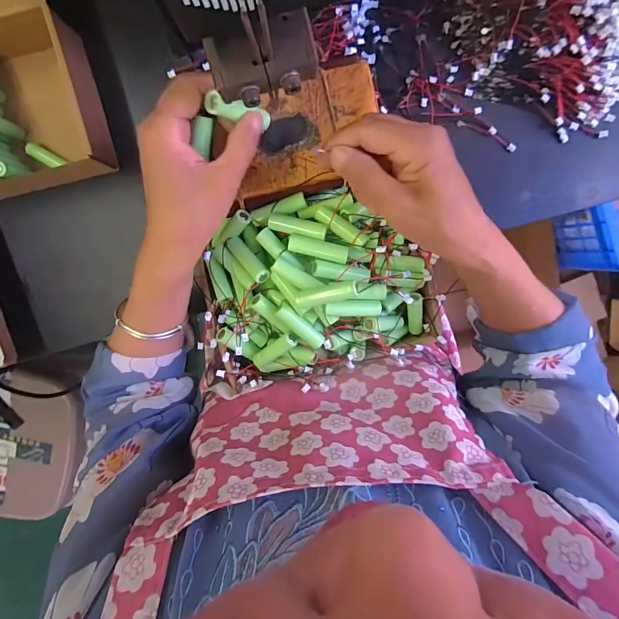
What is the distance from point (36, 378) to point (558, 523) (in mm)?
825

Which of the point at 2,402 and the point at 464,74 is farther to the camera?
the point at 2,402

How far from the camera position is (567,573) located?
0.17 metres

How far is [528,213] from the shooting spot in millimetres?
383

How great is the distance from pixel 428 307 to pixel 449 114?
8.01 inches

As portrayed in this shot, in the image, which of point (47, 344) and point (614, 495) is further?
point (47, 344)

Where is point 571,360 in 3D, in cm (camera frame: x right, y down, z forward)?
(21.9, 4.2, 30.2)

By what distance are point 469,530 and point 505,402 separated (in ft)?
0.44

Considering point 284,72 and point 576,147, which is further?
point 576,147

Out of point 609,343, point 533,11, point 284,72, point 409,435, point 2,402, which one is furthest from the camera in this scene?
point 609,343

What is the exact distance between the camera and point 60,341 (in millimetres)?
423

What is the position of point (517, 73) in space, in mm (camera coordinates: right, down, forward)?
(206, -234, 358)

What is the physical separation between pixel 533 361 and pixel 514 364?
0.01 meters

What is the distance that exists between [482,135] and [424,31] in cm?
11.7

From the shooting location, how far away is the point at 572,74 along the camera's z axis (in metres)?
0.34

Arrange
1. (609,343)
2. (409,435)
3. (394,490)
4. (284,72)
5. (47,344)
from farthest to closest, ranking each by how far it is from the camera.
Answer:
(609,343), (47,344), (409,435), (394,490), (284,72)

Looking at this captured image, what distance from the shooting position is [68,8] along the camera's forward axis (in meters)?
0.34

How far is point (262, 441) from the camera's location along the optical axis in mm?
262

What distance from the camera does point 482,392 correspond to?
0.32 metres

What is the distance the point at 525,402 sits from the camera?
0.950 ft

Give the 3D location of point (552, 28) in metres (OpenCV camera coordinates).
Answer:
(0.220, -0.254, 0.327)

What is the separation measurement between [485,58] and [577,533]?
39.9 cm

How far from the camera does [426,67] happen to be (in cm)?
36.2
